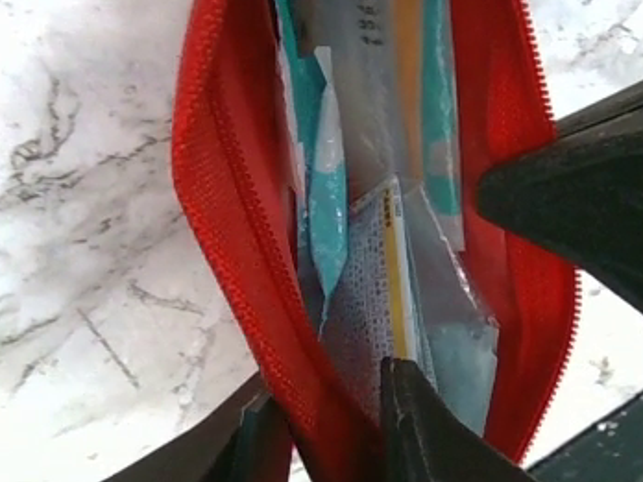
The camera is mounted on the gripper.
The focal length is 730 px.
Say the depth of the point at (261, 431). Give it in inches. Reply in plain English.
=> The camera is 4.2 inches from the point at (261, 431).
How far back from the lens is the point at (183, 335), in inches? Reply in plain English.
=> Somewhere near 9.4 inches.
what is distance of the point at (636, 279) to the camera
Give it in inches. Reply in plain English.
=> Close to 5.5 inches.
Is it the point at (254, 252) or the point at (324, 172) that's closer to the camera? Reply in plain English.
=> The point at (254, 252), by the look of it.
